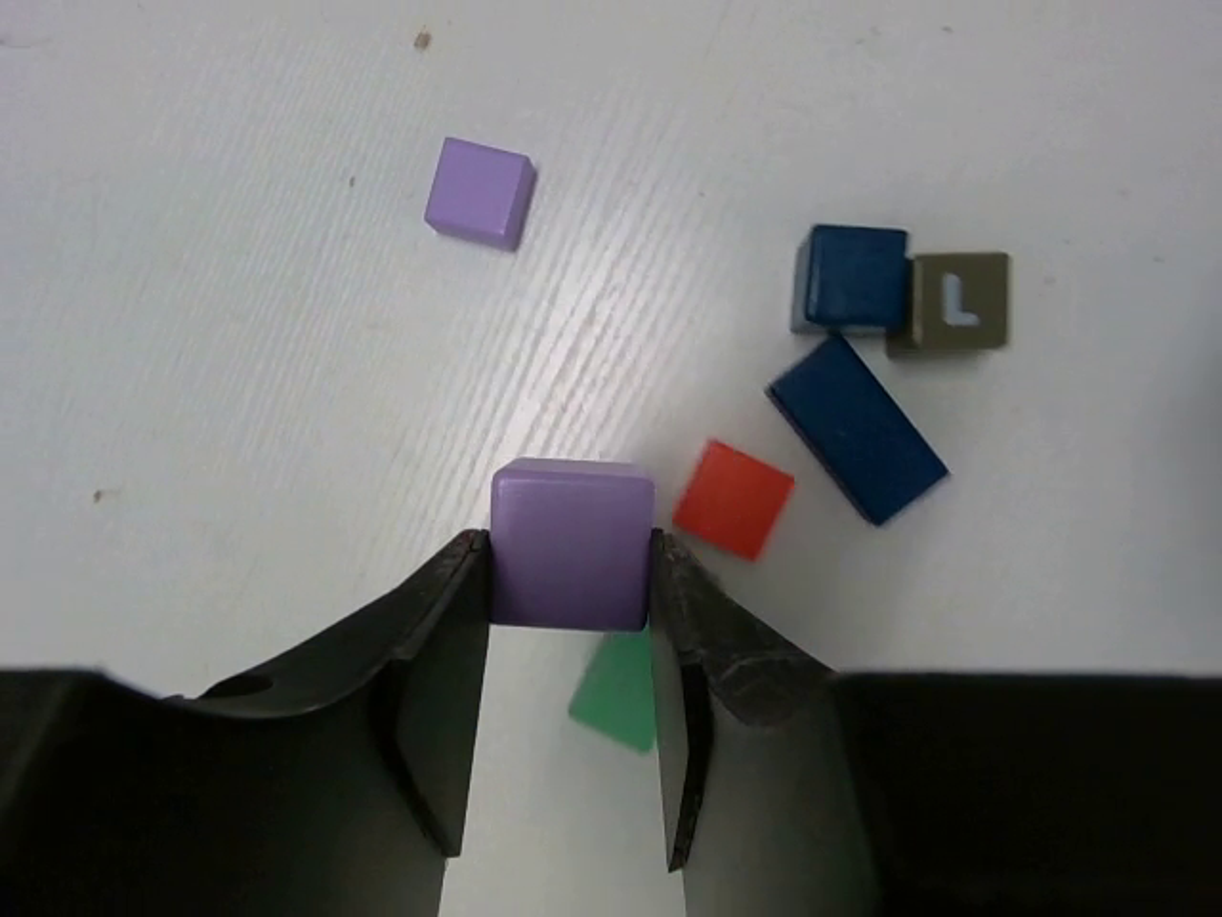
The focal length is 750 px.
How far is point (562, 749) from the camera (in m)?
0.27
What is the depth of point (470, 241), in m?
0.27
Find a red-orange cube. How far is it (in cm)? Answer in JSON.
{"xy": [736, 495], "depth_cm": 23.4}
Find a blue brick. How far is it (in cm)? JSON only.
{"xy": [842, 411], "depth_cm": 24.4}
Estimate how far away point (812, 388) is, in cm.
24.5
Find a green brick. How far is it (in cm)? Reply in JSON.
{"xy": [613, 702], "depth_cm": 23.8}
